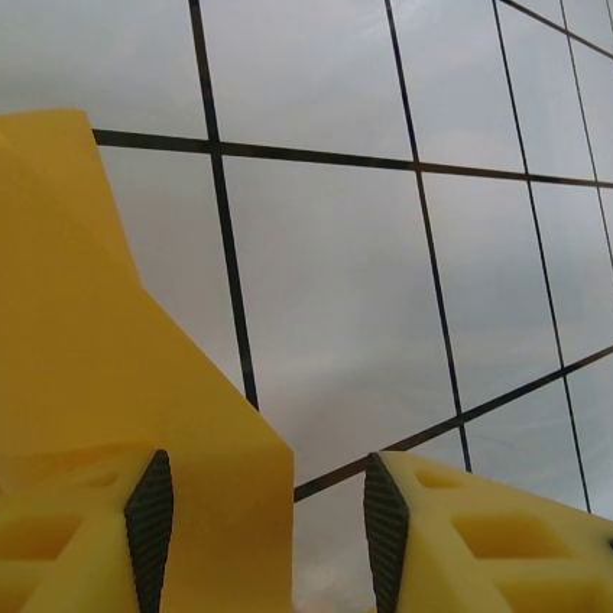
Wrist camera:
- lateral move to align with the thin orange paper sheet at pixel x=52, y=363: 0.044 m to the left
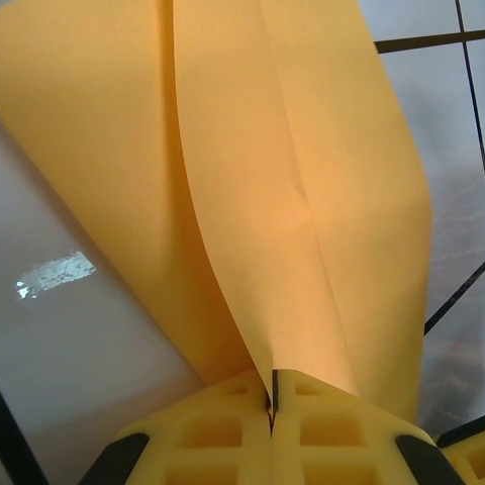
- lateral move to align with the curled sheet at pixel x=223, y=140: 0.011 m to the left
